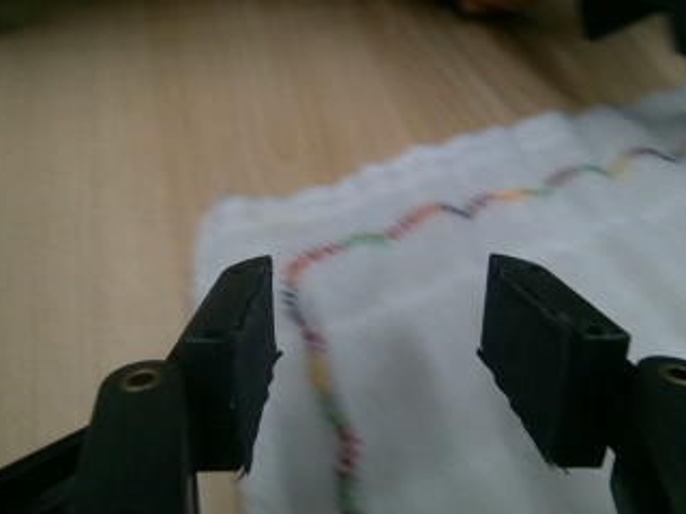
the cloth located at (554, 245) distance from lens (mm) = 157
pixel (511, 324) depth from viewpoint (mm) = 84
farthest of pixel (487, 133) and pixel (97, 288) = pixel (487, 133)
